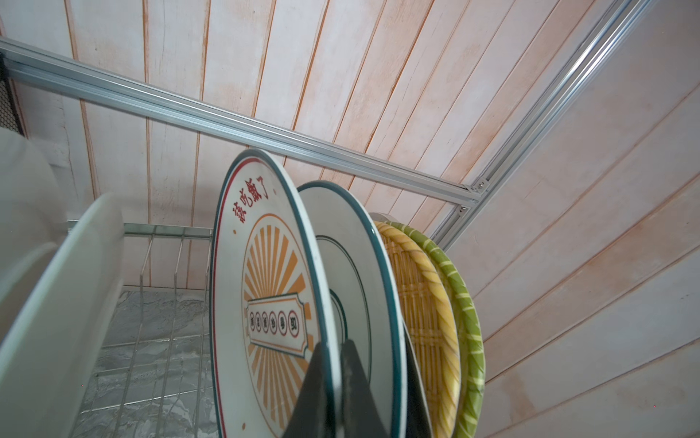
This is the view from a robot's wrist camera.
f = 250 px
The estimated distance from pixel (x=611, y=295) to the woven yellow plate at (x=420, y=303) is 43 cm.
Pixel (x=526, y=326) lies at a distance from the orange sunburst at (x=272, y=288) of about 53 cm.
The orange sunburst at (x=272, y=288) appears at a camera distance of 15 cm.
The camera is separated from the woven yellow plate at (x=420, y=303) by 15 cm.
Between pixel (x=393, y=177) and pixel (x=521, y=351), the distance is 39 cm.
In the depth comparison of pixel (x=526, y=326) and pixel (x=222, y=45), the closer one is pixel (x=222, y=45).
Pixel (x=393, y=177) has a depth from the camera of 49 cm.
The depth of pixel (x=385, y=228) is 19 cm.
